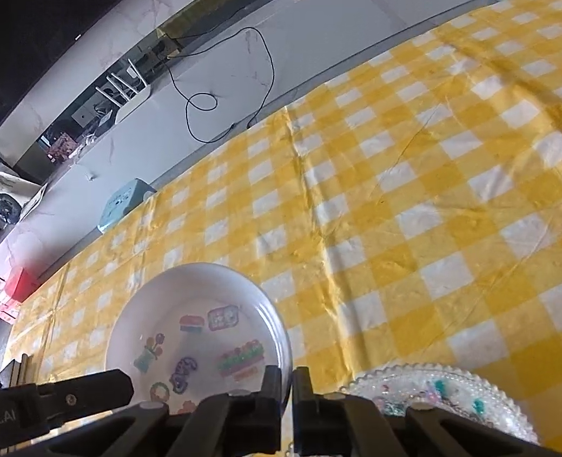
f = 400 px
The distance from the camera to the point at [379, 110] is 0.39 m.
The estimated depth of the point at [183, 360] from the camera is 0.16 m.
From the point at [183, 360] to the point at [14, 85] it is 1.76 m.
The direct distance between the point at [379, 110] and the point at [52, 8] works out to 1.47 m.
